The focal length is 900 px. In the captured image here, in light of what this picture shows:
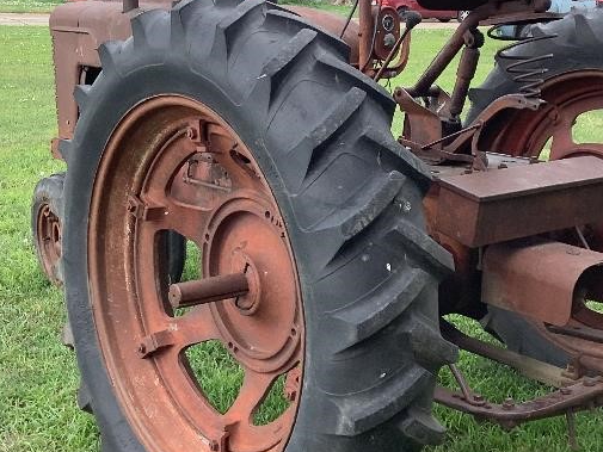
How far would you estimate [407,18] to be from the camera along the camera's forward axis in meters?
2.99

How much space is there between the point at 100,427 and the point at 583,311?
1.69m

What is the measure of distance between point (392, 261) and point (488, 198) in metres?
0.56

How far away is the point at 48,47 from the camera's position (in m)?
16.3

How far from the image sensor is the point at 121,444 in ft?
8.75

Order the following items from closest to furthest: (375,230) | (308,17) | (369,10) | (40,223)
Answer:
(375,230) < (369,10) < (308,17) < (40,223)

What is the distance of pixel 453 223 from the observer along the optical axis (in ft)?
7.99

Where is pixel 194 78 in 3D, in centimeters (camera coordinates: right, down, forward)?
(-26, -36, 219)

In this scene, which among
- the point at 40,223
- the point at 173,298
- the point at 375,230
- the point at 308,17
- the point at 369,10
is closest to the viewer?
the point at 375,230

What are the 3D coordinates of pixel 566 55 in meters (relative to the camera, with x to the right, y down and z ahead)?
(0.94, -0.60, 3.13)

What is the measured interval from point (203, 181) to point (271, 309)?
51cm

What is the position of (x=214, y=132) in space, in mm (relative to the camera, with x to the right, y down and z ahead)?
(-234, -252, 2435)

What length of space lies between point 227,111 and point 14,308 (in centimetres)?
239

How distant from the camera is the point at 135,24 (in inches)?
93.9

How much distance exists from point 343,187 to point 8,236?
3.66m

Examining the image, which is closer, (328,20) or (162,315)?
(162,315)

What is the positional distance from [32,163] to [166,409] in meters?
4.73

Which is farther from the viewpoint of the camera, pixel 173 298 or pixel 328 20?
pixel 328 20

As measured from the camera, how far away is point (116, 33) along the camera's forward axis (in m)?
3.75

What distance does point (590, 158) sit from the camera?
9.53 ft

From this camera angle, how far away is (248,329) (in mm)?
2550

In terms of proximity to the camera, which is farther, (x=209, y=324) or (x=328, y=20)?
(x=328, y=20)

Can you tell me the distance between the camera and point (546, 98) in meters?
3.30
